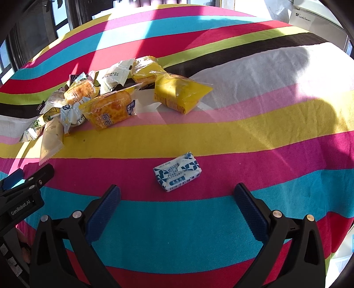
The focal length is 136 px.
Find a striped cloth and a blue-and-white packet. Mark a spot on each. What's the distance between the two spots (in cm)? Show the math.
Striped cloth: at (265, 124), depth ≈ 13.6 cm
Blue-and-white packet: at (178, 172), depth ≈ 11.1 cm
Gap in the image plane ≈ 11.5 cm
Depth gap = 13.6 − 11.1 = 2.5 cm
Straight-line distance = √(gap in the image plane² + depth gap²) = √(11.5² + 2.5²) = 11.8 cm
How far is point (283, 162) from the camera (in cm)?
12.0
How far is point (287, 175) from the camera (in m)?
0.111
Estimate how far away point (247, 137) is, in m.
0.139
